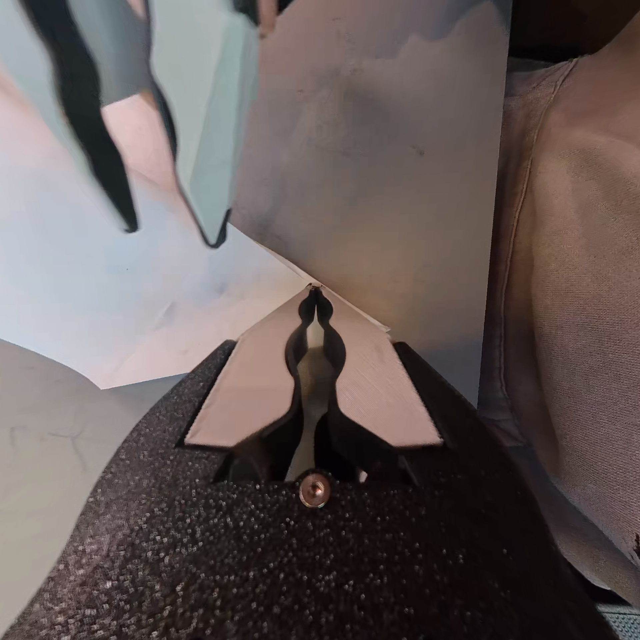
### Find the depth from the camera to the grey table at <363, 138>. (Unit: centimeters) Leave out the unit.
17.0

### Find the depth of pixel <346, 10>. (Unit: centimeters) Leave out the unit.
18.4

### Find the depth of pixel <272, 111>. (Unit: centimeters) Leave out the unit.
17.3

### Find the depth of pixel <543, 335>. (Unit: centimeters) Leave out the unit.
13.4

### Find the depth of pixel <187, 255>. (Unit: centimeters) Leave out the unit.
15.7

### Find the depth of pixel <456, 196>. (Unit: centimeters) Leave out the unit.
16.5

